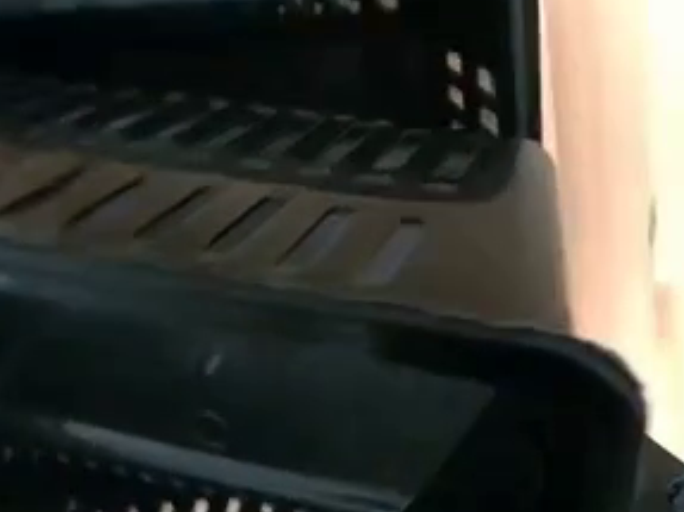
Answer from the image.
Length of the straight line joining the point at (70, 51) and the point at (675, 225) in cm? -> Roughly 15.7 cm.
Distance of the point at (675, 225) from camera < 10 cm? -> nope
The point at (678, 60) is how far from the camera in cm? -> It's 18.4 cm away.
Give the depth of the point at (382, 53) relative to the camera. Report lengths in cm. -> It's roughly 18.7 cm from the lens.
